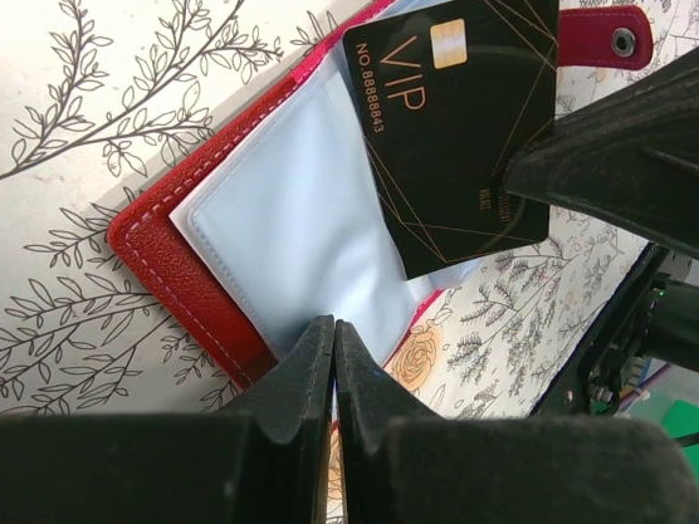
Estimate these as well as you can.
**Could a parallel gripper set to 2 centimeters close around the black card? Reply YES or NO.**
NO

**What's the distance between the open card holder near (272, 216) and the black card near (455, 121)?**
roughly 5.9 centimeters

